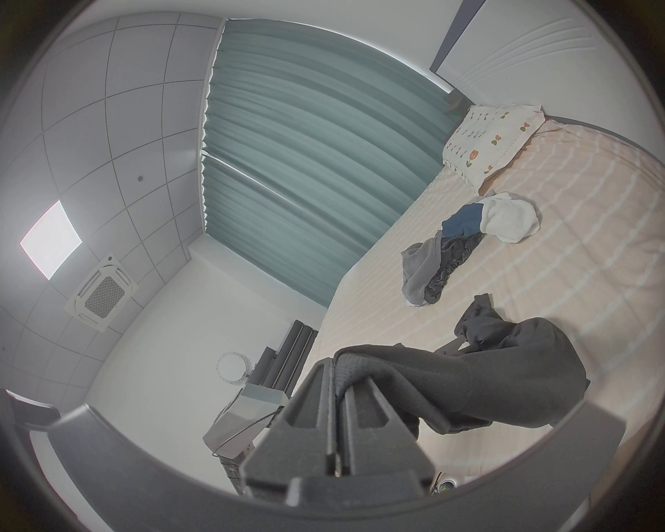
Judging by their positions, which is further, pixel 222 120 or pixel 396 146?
pixel 222 120

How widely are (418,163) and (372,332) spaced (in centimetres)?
142.4

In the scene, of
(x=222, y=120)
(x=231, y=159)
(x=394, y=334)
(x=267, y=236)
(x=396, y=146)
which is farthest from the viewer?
(x=267, y=236)

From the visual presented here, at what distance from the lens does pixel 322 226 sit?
2.131m

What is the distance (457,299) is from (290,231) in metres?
2.180

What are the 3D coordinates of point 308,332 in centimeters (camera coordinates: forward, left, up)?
(300.1, 41.3, -115.5)

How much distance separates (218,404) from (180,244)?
2705 mm

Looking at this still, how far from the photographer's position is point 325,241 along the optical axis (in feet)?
7.494

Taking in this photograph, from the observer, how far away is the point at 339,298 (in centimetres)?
172.0

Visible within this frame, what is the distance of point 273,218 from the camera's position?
90.05 inches

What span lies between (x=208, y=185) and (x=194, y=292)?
1872 mm

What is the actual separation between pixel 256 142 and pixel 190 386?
3513 mm

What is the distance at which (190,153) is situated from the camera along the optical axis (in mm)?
1716

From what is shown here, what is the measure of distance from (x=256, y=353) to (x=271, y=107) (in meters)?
3.361

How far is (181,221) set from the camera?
90.23 inches

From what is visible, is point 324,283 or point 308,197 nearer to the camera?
point 308,197

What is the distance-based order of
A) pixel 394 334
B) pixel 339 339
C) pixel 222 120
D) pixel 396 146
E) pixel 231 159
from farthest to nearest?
1. pixel 231 159
2. pixel 222 120
3. pixel 396 146
4. pixel 339 339
5. pixel 394 334

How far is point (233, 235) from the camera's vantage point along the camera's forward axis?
281.3 centimetres

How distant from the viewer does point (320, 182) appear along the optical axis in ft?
5.755

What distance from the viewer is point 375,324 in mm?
812

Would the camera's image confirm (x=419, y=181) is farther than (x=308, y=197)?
No

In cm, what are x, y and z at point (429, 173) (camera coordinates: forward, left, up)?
(135.2, -86.0, 81.2)

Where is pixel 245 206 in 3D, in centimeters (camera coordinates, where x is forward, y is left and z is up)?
(229.6, 121.6, 83.5)
